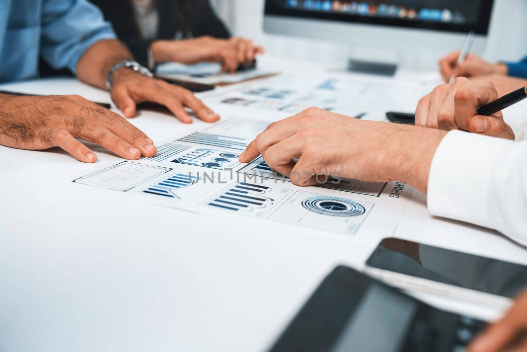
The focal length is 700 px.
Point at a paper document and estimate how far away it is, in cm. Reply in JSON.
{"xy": [248, 185], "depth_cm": 74.5}
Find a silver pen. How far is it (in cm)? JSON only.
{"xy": [464, 51], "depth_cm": 134.3}
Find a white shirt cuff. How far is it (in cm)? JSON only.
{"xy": [463, 176], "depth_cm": 69.0}
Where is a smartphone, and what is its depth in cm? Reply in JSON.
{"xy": [190, 85], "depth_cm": 115.8}
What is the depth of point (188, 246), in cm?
63.7
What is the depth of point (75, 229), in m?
0.66
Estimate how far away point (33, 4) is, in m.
1.15
